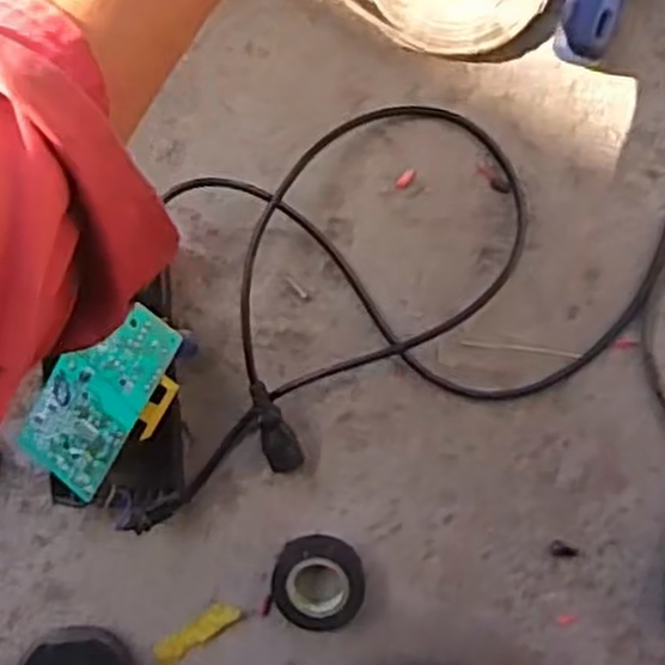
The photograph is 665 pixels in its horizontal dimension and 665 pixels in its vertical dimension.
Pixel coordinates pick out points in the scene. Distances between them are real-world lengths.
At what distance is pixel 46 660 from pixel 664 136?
513 mm

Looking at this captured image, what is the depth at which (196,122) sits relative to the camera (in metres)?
0.55

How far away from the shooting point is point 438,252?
0.56 m

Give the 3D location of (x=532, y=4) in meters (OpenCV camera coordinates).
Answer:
(0.116, -0.191, 0.535)

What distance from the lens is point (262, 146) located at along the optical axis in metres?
0.56

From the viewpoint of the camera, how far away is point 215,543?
582 millimetres

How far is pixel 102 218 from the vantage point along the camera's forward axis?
0.30 m

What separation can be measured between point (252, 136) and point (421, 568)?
30.2 cm

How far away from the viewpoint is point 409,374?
0.57m

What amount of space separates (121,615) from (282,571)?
123mm

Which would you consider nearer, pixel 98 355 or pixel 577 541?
pixel 98 355

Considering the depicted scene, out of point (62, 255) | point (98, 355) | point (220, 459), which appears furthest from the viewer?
point (220, 459)

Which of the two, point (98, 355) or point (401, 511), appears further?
point (401, 511)

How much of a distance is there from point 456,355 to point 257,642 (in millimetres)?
235

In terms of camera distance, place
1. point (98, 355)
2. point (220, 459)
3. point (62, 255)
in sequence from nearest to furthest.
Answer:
point (62, 255) → point (98, 355) → point (220, 459)

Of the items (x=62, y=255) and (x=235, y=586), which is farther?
(x=235, y=586)

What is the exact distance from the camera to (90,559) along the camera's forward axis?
589mm

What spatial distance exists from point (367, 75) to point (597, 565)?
1.147 feet

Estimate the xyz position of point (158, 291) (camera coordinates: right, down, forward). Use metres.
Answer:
(-0.108, -0.025, 0.537)

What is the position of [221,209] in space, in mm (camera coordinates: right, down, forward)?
(-71, -78, 562)

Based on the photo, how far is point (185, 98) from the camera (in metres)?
0.55

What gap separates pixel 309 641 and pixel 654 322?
1.005 feet

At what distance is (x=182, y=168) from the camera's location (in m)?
0.56
